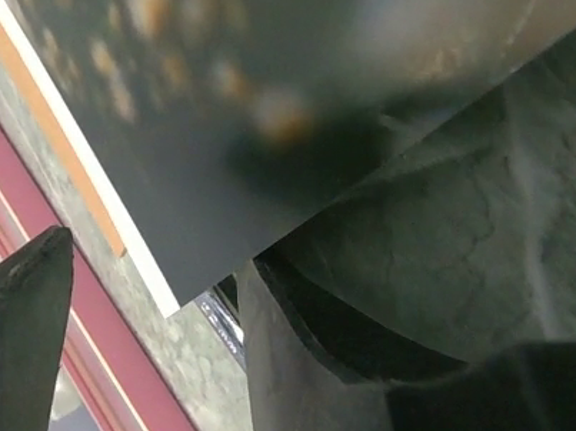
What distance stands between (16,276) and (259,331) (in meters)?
0.044

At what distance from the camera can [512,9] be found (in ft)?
0.215

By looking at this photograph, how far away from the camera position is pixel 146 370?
0.330 m

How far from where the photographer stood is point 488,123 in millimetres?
82

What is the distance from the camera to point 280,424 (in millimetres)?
94

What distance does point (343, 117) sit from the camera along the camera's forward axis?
0.300 feet

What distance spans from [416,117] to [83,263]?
0.298m

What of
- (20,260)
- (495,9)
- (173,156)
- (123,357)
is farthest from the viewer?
(123,357)

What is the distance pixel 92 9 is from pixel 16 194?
25.1cm

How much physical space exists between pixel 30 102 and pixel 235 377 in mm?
123

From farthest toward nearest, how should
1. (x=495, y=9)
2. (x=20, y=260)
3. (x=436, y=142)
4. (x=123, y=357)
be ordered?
(x=123, y=357)
(x=20, y=260)
(x=436, y=142)
(x=495, y=9)

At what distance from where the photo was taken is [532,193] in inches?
3.24

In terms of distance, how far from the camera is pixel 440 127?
0.289 feet

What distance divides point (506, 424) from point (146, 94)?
10.6cm

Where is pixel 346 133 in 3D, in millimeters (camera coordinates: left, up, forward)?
(-8, 12, 92)

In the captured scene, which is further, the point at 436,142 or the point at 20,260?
the point at 20,260

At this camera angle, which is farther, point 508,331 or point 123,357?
point 123,357

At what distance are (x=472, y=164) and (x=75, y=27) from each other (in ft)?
0.337

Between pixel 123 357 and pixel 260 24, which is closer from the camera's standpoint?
pixel 260 24

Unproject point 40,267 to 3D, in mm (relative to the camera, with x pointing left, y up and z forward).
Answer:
(45, -10, 110)

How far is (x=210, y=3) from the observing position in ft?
0.324

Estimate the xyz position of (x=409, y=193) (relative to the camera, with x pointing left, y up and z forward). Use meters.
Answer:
(-0.018, 0.004, 0.100)

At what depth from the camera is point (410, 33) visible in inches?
2.97
